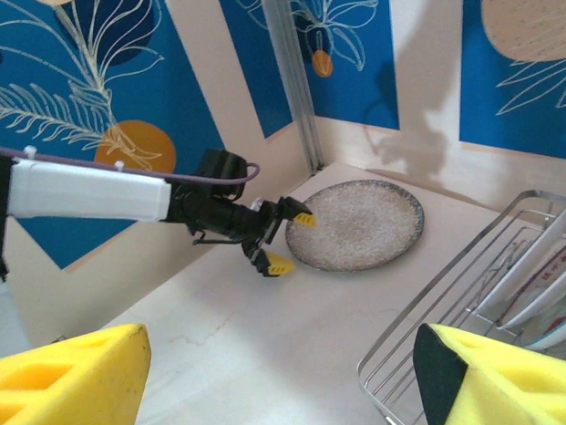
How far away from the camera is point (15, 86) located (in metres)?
0.542

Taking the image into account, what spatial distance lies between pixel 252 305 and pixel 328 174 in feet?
1.372

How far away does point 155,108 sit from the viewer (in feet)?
2.263

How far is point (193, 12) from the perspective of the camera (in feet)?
2.229

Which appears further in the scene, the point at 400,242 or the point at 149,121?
the point at 149,121

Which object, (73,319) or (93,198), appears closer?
(93,198)

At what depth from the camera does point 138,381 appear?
8.8cm

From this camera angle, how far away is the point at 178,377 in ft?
1.862

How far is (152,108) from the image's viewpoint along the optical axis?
0.686 metres

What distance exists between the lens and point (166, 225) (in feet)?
2.568

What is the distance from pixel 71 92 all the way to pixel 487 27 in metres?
0.658

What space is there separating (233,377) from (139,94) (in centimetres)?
52.4

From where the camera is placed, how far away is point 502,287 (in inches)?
15.47

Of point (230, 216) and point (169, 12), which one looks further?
point (169, 12)

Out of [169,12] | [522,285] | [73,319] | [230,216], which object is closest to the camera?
[522,285]

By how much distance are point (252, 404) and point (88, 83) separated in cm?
58.0

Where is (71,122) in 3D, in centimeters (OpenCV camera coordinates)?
(-36.3, -15.4, 60.6)

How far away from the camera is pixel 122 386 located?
0.079m

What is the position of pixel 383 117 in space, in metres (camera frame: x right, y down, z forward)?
(0.211, -0.201, 0.757)

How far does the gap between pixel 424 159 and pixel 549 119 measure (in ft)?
0.775

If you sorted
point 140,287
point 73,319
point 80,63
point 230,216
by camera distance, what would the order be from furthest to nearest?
point 140,287
point 73,319
point 80,63
point 230,216

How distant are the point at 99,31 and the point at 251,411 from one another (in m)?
0.645

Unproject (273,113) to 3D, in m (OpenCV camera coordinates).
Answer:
(-0.022, -0.242, 0.877)
